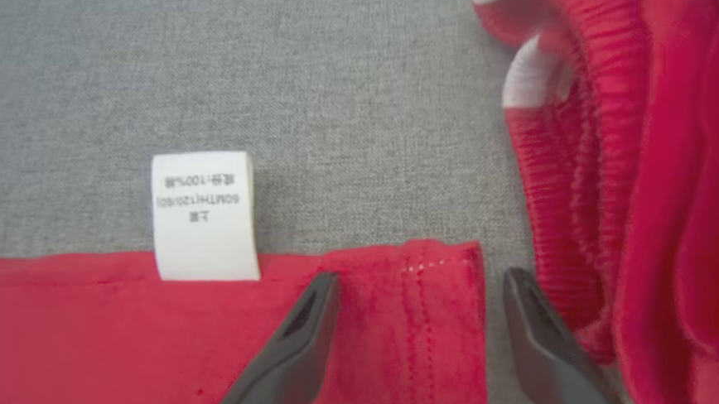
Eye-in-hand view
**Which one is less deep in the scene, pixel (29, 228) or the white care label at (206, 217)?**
The white care label at (206, 217) is closer.

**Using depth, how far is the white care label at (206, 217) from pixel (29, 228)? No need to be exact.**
Best guess: 7 cm.

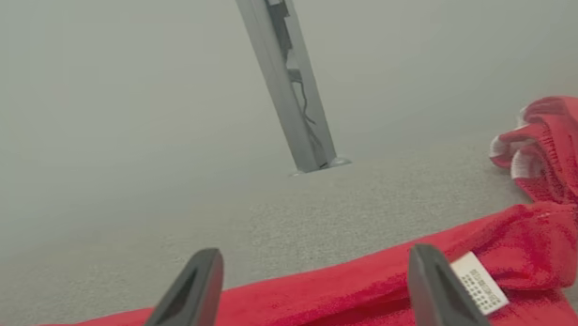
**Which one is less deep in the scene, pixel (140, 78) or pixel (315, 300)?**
Pixel (315, 300) is closer.

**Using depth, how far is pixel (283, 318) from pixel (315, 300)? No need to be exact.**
Best guess: 2 cm.

